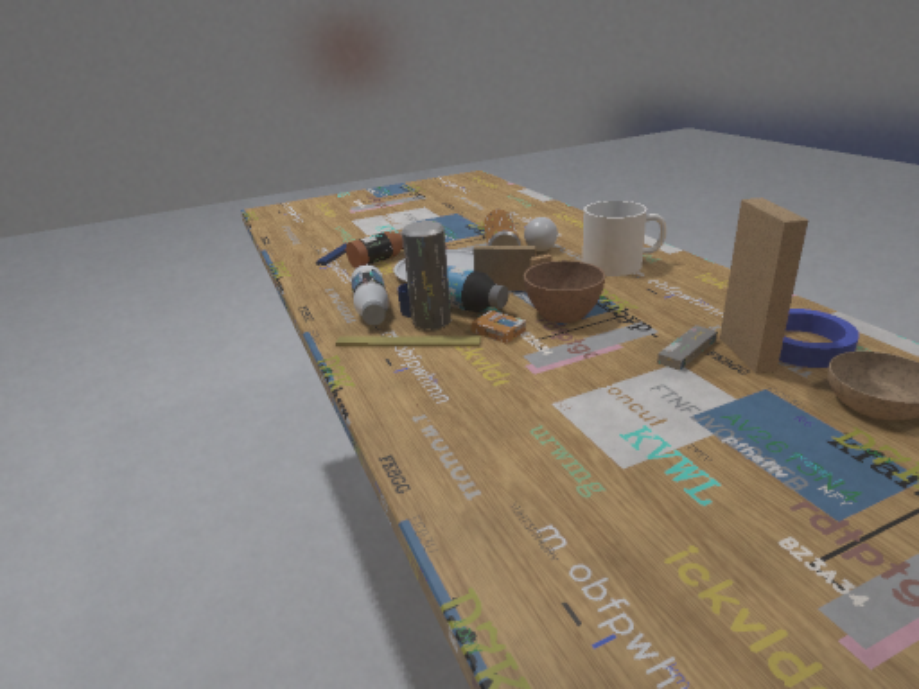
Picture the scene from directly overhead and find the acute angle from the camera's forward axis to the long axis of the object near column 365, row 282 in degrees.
Approximately 10°

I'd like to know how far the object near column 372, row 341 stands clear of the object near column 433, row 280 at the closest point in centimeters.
Approximately 2.0 centimeters

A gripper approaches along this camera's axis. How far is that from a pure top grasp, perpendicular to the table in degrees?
Approximately 62°

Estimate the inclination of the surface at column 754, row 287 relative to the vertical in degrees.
Approximately 0°

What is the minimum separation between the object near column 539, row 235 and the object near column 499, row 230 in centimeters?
Approximately 1.1 centimeters

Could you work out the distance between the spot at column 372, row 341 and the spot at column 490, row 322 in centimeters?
Approximately 15.2 centimeters

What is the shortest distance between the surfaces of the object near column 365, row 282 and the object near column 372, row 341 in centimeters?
Approximately 2.3 centimeters

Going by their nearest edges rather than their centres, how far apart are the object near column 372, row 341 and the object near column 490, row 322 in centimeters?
Approximately 0.9 centimeters

